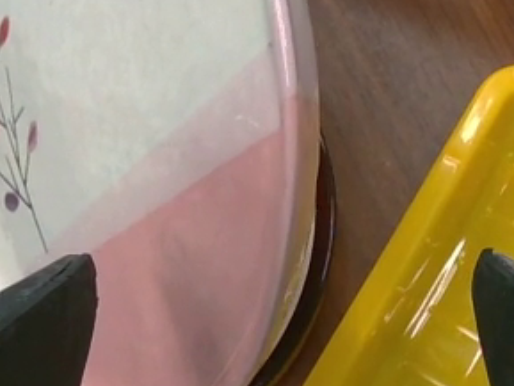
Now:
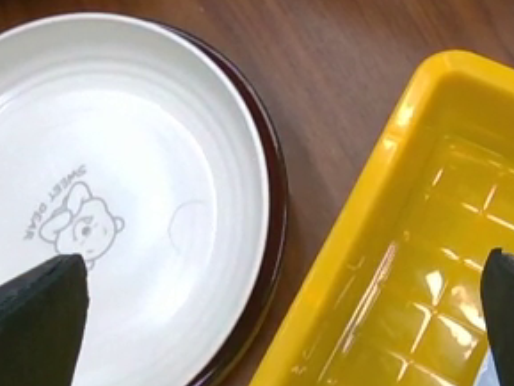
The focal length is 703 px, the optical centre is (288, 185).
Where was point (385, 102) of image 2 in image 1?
[446, 113]
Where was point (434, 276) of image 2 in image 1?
hidden
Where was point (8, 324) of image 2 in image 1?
on the gripper
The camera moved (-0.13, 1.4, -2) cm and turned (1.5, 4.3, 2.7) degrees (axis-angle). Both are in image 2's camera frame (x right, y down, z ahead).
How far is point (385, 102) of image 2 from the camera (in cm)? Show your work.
Same point in image 1: (446, 113)
Lens distortion: small
Without the rotation = (446, 113) rotated by (-1.5, -4.3, -2.7) degrees = (388, 126)
Disparity in y = 126 − 102 = 24 px
Pixels from centre = 126 − 185 = -59 px
Depth = (focal length × move down − pixels from centre × move ahead) ÷ disparity = (703 × 1.4 − (-59) × (-2)) ÷ 24 = (984.2 − 118) ÷ 24 = 866.2 ÷ 24 = 36.1 cm
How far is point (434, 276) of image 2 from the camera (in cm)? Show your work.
Same point in image 1: hidden, so can't triangulate
Depth by eye ≈ 33.0 cm
